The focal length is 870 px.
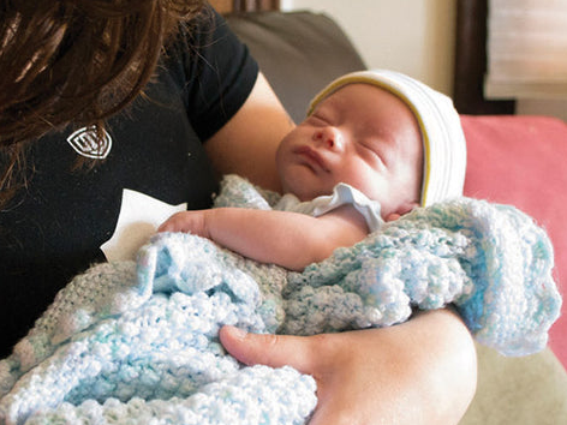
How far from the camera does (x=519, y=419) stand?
1212mm

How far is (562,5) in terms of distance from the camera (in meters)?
2.40

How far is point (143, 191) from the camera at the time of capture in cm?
85

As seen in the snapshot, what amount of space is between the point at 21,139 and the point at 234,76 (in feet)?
1.52

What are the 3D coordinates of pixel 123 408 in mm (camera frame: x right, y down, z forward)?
(-118, 145, 635)

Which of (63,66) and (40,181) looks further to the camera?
(40,181)

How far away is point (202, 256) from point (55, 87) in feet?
0.71

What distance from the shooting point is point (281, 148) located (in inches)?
41.6

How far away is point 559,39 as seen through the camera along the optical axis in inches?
95.1

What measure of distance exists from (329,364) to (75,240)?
25cm

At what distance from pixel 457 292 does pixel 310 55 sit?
0.86 meters

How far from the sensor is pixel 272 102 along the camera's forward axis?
1154 millimetres

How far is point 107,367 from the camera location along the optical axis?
26.7 inches

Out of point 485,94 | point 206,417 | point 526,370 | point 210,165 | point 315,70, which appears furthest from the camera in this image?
point 485,94

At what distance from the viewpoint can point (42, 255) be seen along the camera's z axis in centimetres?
75

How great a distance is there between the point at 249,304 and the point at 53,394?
0.64 ft

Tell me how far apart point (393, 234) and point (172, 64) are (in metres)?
0.35

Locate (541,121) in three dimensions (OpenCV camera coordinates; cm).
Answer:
(48, -17, 170)

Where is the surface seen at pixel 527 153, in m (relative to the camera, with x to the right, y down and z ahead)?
(0.42, -0.10, 1.57)

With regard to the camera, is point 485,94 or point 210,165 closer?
point 210,165

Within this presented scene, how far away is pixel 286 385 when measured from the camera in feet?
2.24

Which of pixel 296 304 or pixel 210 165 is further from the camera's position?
pixel 210 165

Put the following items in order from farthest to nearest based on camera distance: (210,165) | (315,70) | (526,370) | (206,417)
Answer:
(315,70) → (526,370) → (210,165) → (206,417)
